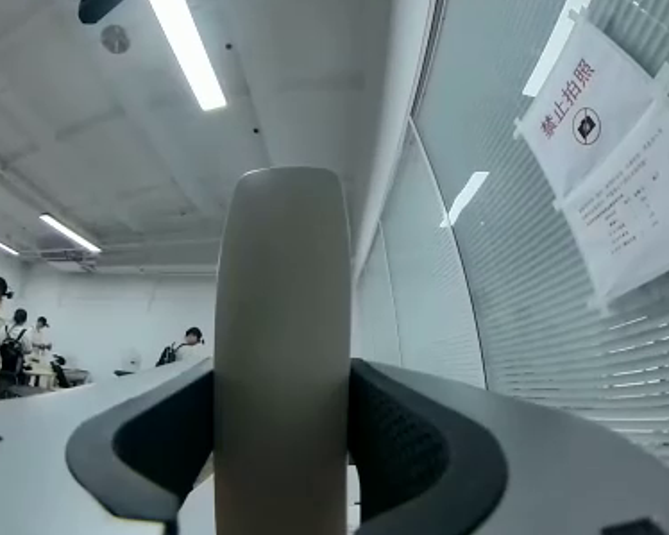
**Question:** Estimate how far the spot at [414, 83] lies from the handset seen at [281, 382] in the physical scene.
**Answer:** 1.43 m

**Question:** the spot at [72, 251] further than 3 m from cam
Reply YES or NO.
**Answer:** YES

**Question:** camera to the handset seen at [281, 382] distance pls
**Answer:** 0.10 m

